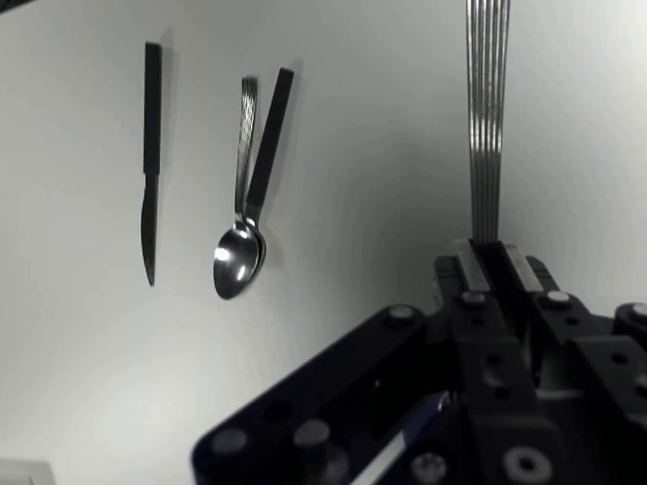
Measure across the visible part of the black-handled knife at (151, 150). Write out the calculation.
Actual size ≈ 21.1 cm
Endpoints: (148, 279), (154, 43)
Size in pixels = √((154 − 148)² + (279 − 43)²) = 236 px
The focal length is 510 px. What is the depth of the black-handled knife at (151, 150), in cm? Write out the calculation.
Distance = focal length × actual size / size in pixels = 510 × 21.1 / 236 = 45.6 cm
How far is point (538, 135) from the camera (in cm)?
33.6
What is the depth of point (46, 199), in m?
0.50
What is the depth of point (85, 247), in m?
0.49
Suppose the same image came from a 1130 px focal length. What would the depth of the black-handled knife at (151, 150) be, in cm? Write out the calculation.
Distance = focal length × actual size / size in pixels = 1130 × 21.1 / 236 = 101.0 cm
